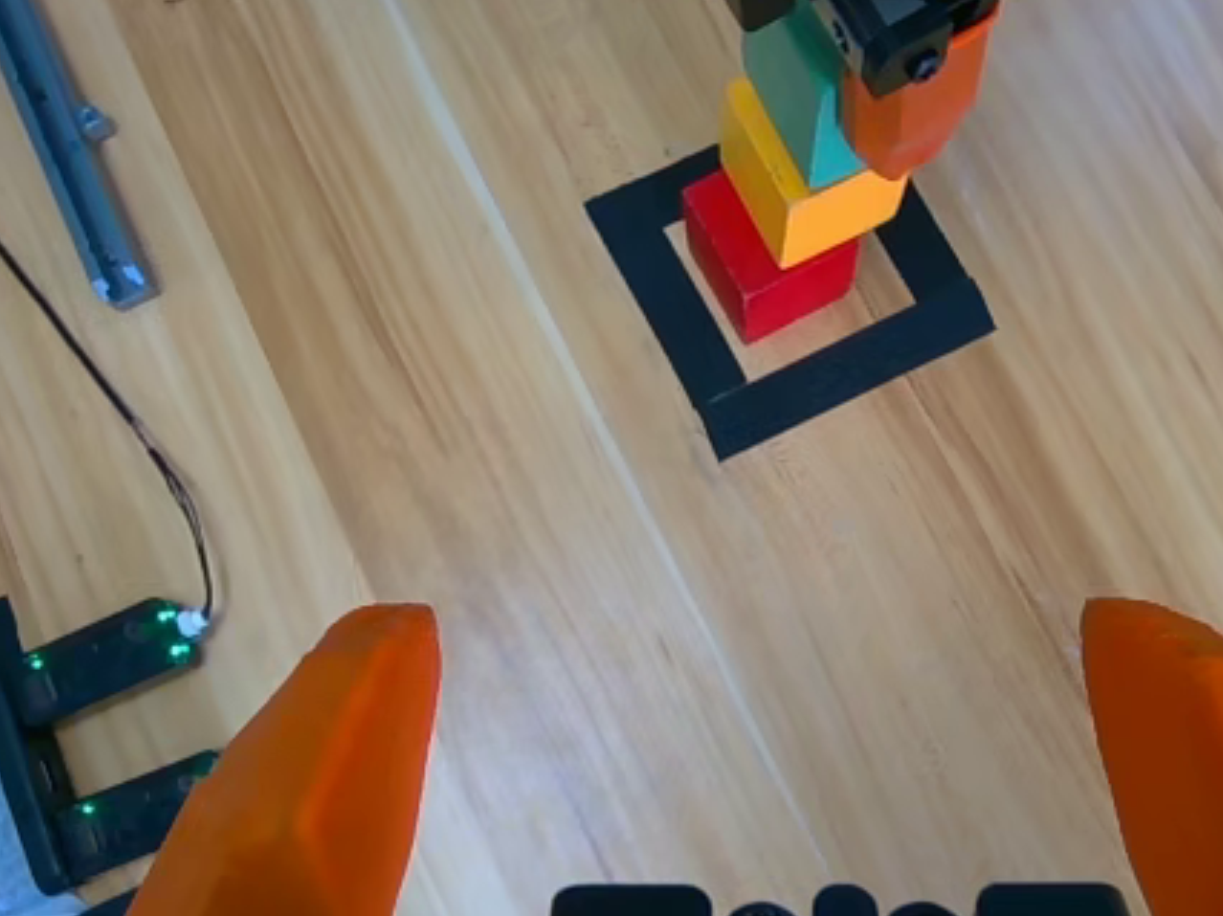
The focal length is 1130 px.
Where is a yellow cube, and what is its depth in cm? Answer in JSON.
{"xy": [805, 222], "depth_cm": 30.6}
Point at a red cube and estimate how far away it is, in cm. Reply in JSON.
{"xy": [759, 294], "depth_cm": 34.0}
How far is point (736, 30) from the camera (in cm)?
39.1
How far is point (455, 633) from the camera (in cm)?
36.1
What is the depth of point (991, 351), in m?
0.372
